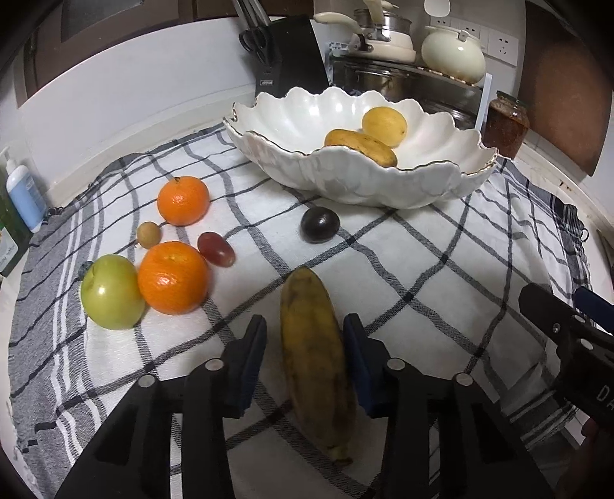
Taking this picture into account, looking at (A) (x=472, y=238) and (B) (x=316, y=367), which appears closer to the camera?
(B) (x=316, y=367)

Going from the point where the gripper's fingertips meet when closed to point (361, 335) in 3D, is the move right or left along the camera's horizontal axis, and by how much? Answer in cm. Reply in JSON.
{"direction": "right", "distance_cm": 2.5}

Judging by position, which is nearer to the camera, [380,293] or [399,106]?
[380,293]

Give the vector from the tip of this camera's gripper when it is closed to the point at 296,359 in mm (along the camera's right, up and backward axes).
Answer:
(-3, -8, 34)

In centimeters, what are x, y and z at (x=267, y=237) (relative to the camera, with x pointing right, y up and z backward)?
(-2.8, 1.8, -17.7)

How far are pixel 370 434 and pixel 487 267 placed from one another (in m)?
0.157

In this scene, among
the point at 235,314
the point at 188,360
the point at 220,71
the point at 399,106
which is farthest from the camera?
the point at 220,71

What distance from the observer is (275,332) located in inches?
5.03

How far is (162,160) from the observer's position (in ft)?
0.956

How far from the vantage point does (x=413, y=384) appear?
0.063m

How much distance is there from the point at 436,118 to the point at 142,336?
0.406m

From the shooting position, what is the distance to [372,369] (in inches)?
2.93

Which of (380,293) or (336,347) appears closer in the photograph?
(336,347)

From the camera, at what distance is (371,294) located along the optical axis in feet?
0.468

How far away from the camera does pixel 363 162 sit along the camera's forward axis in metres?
0.121

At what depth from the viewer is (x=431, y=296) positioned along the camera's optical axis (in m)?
0.139

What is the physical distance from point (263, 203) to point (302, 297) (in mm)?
119

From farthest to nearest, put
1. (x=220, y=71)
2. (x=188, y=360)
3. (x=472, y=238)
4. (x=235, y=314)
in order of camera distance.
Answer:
(x=220, y=71) > (x=472, y=238) > (x=235, y=314) > (x=188, y=360)

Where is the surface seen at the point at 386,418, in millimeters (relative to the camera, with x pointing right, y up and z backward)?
(41, -78, -93)

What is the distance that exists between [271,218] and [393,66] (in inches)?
19.41

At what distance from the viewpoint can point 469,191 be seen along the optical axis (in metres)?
0.156

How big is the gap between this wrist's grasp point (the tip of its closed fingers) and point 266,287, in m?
0.035

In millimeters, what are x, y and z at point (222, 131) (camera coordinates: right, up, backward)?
(-141, 224, -347)

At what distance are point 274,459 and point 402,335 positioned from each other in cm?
9.7

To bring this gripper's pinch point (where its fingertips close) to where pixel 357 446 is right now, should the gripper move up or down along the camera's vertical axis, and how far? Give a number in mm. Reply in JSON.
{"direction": "down", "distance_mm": 53}

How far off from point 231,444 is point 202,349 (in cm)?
5.7

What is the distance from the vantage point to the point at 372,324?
0.423 ft
